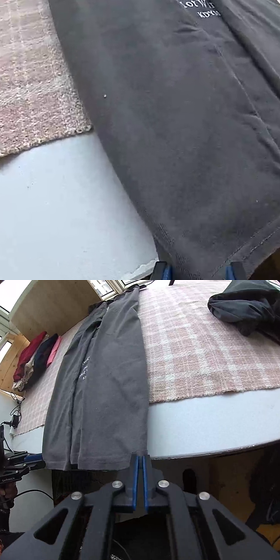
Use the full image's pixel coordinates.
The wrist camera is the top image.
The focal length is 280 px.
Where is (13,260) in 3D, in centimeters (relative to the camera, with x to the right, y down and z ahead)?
(-6.3, 5.2, 11.3)

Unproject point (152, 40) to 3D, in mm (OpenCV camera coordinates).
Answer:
(6, -70, 185)

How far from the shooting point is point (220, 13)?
0.230 metres

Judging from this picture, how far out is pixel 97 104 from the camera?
15.3 cm

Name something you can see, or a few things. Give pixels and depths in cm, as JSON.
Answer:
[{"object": "dark grey T-shirt", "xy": [168, 81], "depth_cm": 17.2}]

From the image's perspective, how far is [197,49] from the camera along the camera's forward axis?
0.192m

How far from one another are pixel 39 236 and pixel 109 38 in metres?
0.126

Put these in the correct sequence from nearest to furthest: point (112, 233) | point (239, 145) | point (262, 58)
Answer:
point (112, 233), point (239, 145), point (262, 58)

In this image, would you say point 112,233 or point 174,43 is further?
point 174,43

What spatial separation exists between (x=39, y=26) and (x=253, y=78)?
16.5cm

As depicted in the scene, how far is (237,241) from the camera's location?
0.136 m

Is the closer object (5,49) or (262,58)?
(5,49)

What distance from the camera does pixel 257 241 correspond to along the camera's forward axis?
138mm

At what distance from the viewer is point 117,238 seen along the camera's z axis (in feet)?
0.423

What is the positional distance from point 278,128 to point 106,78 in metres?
0.124

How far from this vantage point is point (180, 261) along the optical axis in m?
0.121

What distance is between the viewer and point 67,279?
11.5 centimetres

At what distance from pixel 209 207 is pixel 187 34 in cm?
13.0
